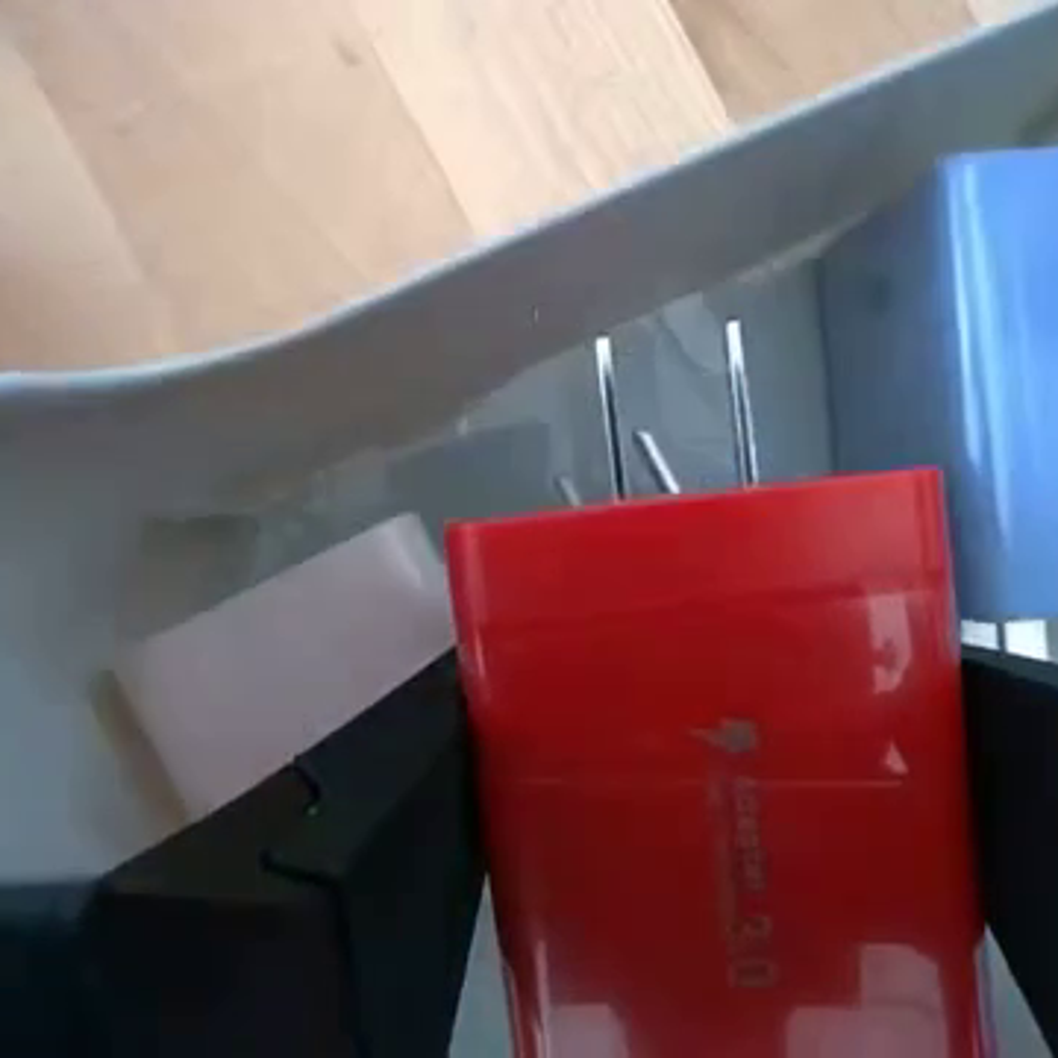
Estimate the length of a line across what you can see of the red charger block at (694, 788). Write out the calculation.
True size ≈ 4.4 cm
Edge pixels: (484, 810), (964, 760)
Size in the image = √((964 − 484)² + (810 − 760)²) = 483 px
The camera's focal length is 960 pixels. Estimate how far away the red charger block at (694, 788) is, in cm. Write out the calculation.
Distance = focal length × true size ÷ size in the image = 960 × 4.4 ÷ 483 = 8.7 cm
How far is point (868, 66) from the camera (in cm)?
15.9
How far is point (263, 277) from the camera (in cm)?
14.4
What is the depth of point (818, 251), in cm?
15.1
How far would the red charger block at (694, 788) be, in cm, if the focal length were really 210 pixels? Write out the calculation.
Distance = focal length × true size ÷ size in the image = 210 × 4.4 ÷ 483 = 1.9 cm
